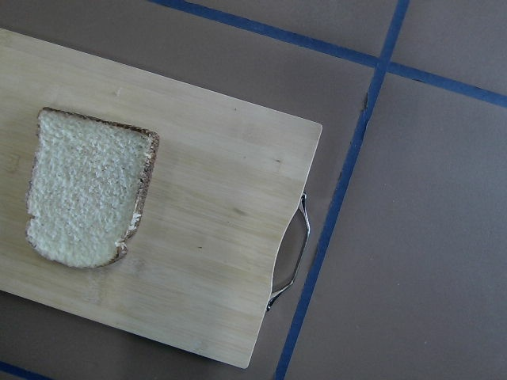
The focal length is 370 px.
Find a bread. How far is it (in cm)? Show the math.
Pixel: (93, 162)
Edges: (68, 265), (100, 119)
Size in the image = sqrt((100 - 68)^2 + (265 - 119)^2) = 149 px
Physical size: about 13.6 cm
Depth = focal length * physical size / size in the image = 370 * 13.6 / 149 = 33.8 cm
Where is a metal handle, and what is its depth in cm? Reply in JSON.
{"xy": [277, 293], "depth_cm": 34.9}
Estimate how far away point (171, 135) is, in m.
0.33
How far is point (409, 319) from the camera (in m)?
0.35
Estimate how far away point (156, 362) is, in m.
0.35
